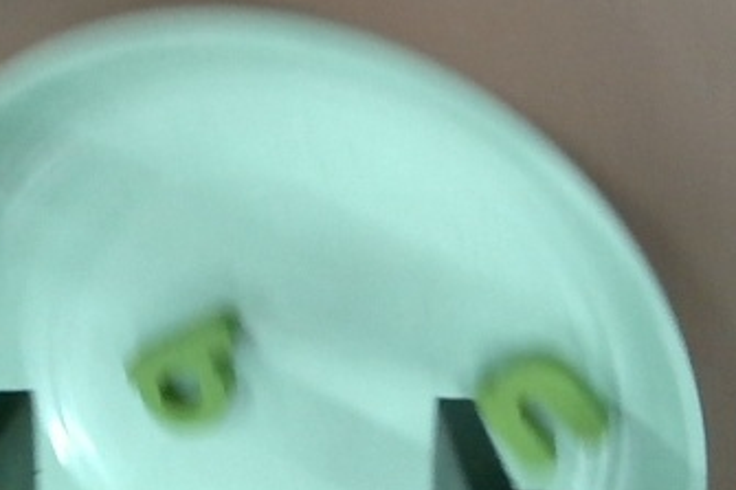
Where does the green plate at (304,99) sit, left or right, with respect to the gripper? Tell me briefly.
To grasp the green plate at (304,99), the jaws have to slide right.
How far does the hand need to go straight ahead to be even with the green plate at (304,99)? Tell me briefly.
The gripper's remaining advance to be level with the green plate at (304,99) is 31 millimetres.
